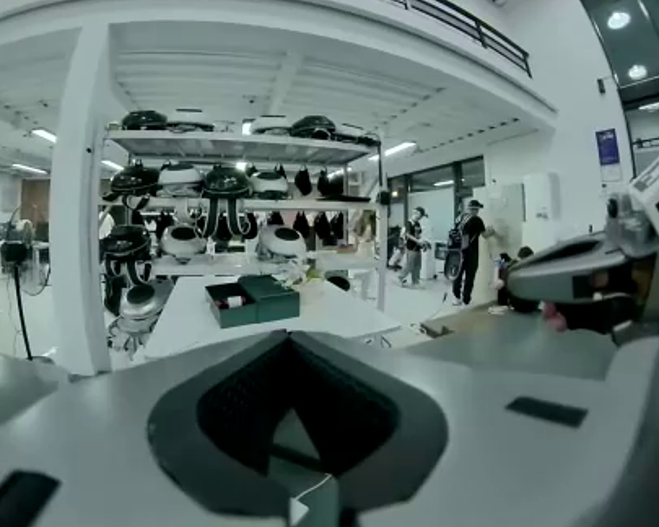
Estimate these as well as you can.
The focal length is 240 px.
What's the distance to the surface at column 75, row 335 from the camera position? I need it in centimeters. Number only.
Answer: 106.6
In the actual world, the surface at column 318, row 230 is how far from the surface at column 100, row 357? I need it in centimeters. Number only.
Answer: 202.1
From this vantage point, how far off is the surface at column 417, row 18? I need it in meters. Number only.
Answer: 1.437
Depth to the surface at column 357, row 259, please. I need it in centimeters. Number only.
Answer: 195.9
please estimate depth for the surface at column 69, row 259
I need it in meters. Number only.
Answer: 0.972
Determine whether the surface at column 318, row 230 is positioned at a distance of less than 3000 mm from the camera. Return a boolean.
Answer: True
